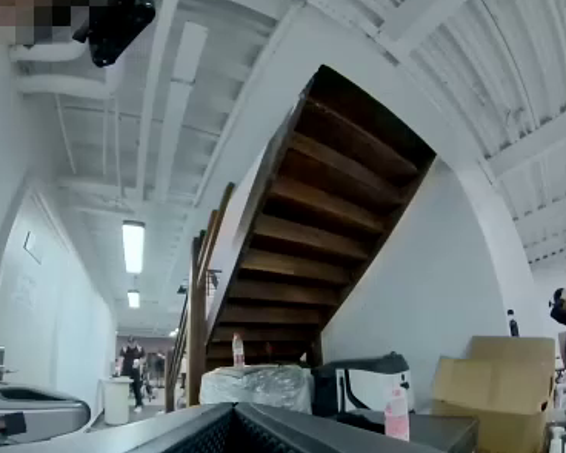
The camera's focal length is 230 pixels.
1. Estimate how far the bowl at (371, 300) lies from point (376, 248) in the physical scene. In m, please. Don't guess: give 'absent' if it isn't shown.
absent
2. What distance is there between point (349, 136) and point (168, 150) in m?
Roughly 1.12 m in a straight line.
3. Are the camera and point (434, 218) more than 0.88 m apart? Return a boolean.
True
4. Does the photo show a bottle? Return a boolean.
True
